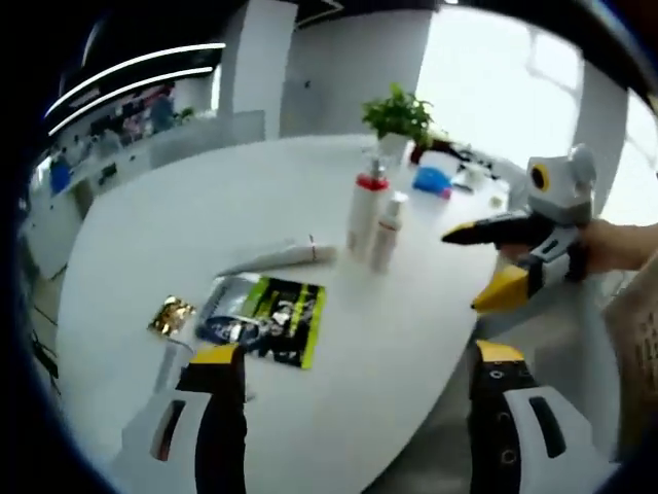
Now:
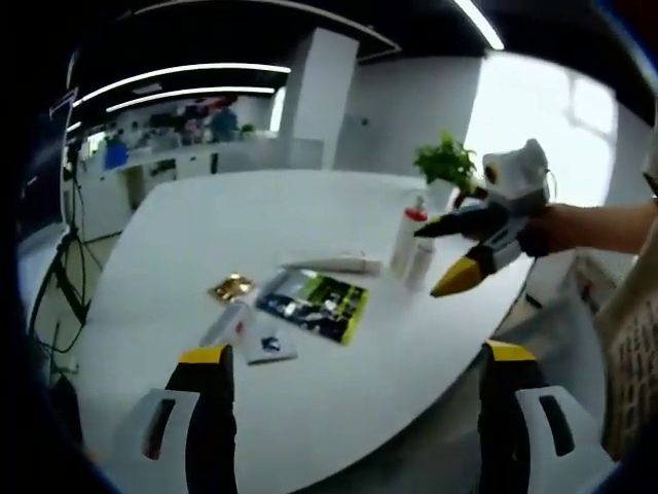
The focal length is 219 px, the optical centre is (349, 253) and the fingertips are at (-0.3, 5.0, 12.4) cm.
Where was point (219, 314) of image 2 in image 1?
[160, 355]
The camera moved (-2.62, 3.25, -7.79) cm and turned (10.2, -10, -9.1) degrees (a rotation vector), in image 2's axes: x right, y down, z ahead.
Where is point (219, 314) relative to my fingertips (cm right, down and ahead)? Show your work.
Match in image 1: (160, 355)
Lens distortion: too large to triangulate
Depth by eye: about 26.0 cm
Right of the camera: about -18.4 cm
Down from the camera: about 8.6 cm
From the fingertips = (right, down, depth) - fingertips = (-18.4, 8.6, 26.0) - (-0.3, 5.0, 12.4) = (-18.1, 3.6, 13.6) cm
If I closed now, would that point be between the fingertips? no
